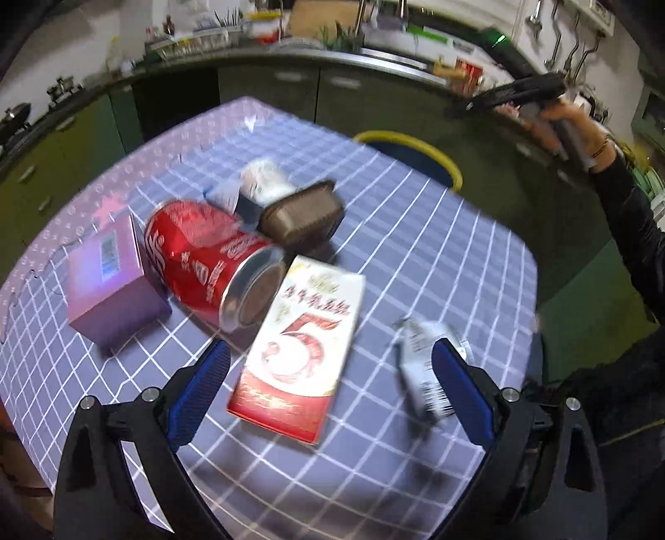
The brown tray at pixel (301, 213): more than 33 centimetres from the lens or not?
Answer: no
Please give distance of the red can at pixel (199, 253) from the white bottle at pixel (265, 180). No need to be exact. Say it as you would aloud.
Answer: ten centimetres
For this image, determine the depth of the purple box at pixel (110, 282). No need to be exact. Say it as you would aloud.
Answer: thirteen centimetres
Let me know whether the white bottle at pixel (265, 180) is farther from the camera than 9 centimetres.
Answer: yes
